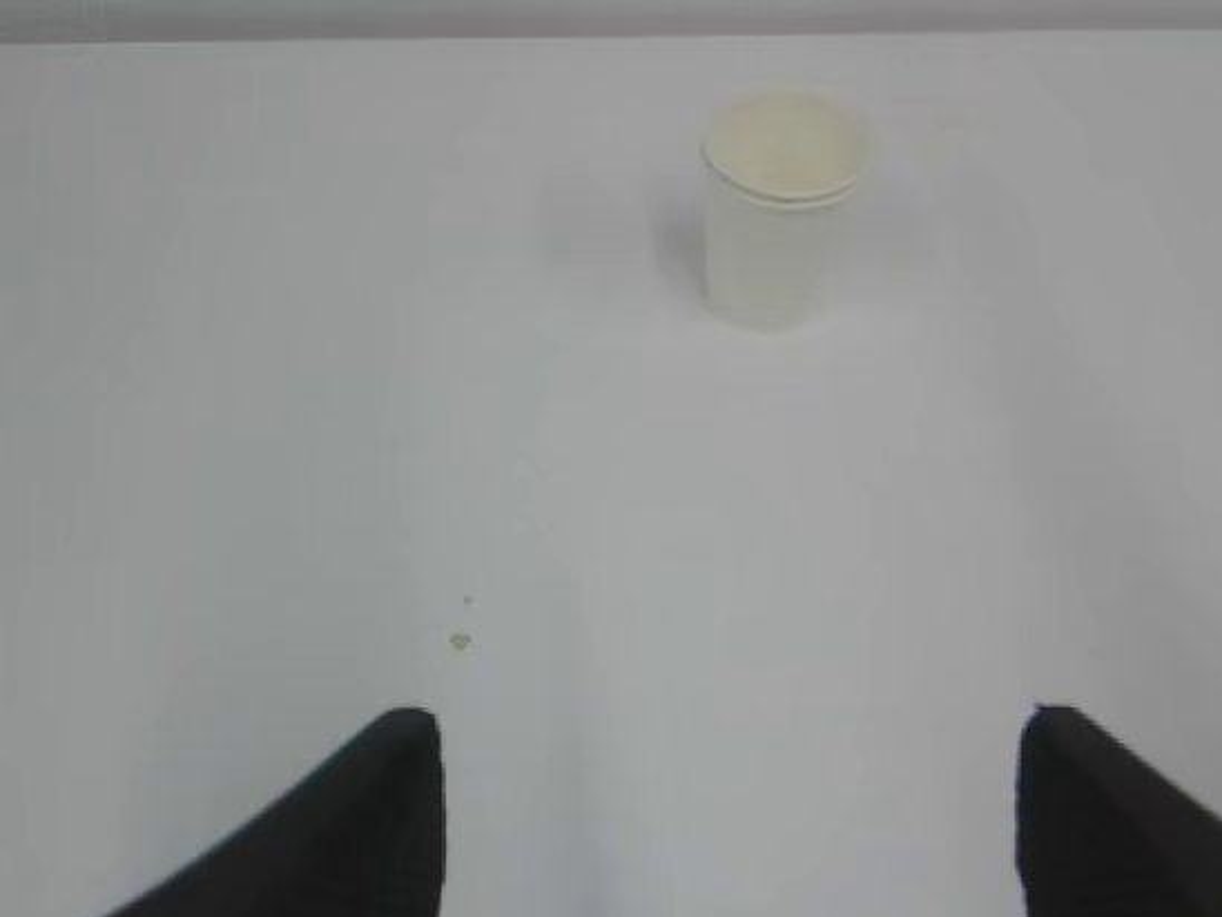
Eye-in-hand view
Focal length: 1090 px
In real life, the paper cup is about 4 in long.
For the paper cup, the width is 2 in.
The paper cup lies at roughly 18 in from the camera.
